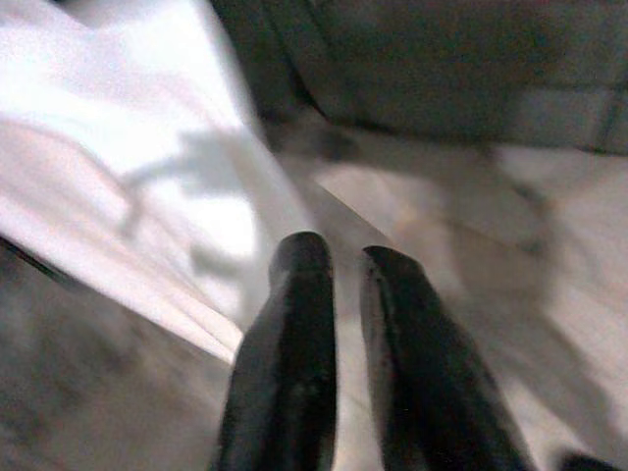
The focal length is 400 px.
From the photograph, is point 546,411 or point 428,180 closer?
point 546,411

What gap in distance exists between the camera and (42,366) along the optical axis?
98.6cm

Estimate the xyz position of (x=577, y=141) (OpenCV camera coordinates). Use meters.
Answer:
(0.592, -0.206, 0.878)

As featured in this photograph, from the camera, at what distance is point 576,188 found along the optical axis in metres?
0.860

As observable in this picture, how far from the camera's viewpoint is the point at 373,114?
102.3 cm

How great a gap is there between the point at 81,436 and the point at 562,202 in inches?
46.00

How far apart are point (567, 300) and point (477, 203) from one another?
0.904 ft

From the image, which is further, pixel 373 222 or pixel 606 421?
pixel 373 222

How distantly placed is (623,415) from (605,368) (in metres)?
0.068

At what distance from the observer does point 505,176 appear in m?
0.908

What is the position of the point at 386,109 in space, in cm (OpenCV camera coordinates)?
(17.7, -30.9, 98.2)

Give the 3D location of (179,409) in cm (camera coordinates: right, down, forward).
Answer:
(-28.6, 37.2, 82.5)

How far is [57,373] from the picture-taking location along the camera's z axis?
959 millimetres

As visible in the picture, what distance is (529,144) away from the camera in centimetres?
91.8

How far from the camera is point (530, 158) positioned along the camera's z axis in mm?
918

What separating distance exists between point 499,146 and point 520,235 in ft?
0.803

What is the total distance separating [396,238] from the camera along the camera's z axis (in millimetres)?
884

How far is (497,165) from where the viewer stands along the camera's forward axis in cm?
92.6

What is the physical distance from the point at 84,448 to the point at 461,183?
102.3 cm

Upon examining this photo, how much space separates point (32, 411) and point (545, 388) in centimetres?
109.1
